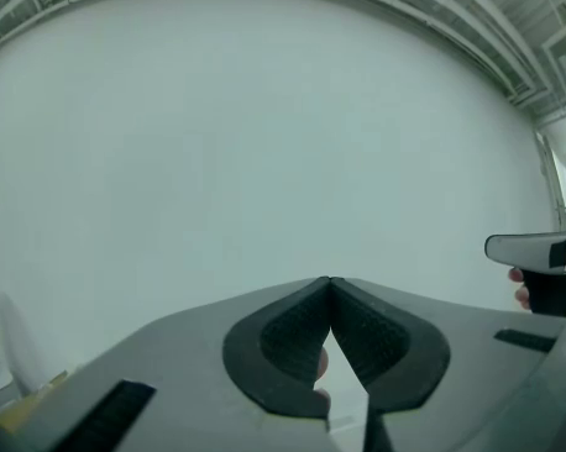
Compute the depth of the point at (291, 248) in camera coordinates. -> about 19.7 inches
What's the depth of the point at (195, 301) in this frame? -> about 18.6 inches
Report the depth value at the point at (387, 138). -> about 21.9 inches
